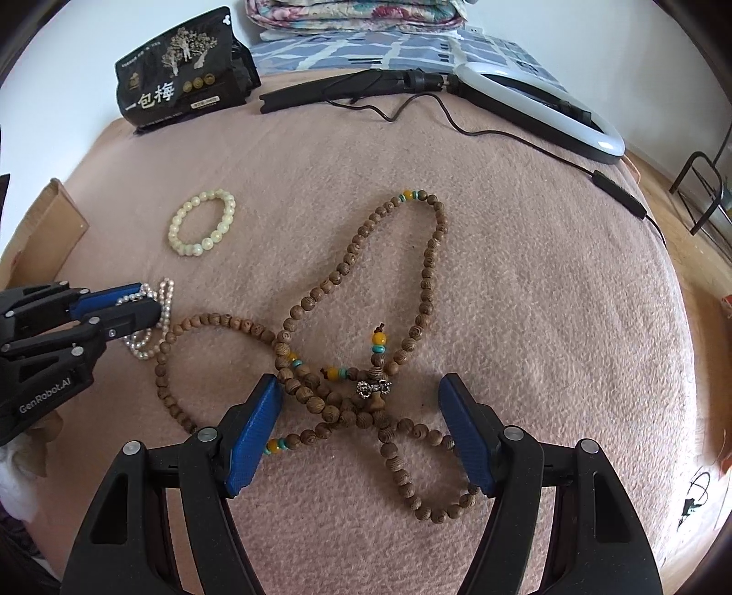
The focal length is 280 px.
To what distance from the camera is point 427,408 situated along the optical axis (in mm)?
111

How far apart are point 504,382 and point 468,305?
4.2 centimetres

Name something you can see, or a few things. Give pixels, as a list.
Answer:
- long wooden bead string (348, 403)

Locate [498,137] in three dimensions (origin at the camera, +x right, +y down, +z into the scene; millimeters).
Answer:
(128, -155, 205)

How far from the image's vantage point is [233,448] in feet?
0.224

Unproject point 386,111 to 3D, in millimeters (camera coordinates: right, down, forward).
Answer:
(26, -187, 228)

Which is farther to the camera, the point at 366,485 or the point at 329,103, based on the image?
the point at 329,103

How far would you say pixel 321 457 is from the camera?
104 millimetres

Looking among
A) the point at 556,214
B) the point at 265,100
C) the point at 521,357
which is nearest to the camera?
the point at 521,357

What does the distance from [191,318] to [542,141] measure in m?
0.334

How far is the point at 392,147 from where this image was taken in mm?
196

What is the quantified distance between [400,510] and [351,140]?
246 millimetres

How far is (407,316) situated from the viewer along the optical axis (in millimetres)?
130

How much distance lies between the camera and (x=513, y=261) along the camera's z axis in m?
0.141

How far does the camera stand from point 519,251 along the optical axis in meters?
0.144

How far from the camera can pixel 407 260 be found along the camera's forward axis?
0.144 metres

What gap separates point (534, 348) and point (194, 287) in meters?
0.188

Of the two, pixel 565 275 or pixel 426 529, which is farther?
pixel 565 275
